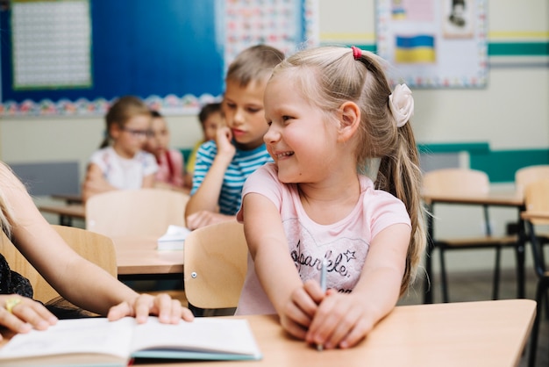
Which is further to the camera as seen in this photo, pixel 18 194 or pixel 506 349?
pixel 18 194

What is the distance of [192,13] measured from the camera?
4.28 m

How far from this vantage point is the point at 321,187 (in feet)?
4.20

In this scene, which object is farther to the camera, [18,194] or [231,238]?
[231,238]

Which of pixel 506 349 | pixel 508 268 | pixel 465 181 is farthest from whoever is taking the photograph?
pixel 508 268

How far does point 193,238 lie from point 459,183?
107 inches

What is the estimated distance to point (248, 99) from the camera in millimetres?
2023

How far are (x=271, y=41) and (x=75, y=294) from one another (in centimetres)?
350

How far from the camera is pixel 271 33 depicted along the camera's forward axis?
441cm

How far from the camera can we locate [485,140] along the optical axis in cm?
474

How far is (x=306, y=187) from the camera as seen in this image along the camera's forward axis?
51.2 inches

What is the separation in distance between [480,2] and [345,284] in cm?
394

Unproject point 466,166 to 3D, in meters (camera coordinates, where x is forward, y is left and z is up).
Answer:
(4.71, -1.38, 0.12)

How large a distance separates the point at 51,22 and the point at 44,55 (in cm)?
22

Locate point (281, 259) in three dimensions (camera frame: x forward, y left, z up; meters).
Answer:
(1.05, -0.01, -0.12)

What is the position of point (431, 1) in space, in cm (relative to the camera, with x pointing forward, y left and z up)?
(456, -110, 127)

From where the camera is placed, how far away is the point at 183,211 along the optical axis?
2486mm

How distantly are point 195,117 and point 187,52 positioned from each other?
0.43m

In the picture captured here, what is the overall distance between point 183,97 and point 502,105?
2.29 m

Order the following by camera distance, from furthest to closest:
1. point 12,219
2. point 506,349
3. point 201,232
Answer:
point 201,232, point 12,219, point 506,349

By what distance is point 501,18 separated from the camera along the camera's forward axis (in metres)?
4.68

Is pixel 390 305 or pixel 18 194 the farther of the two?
pixel 18 194

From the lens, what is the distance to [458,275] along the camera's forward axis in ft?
15.4
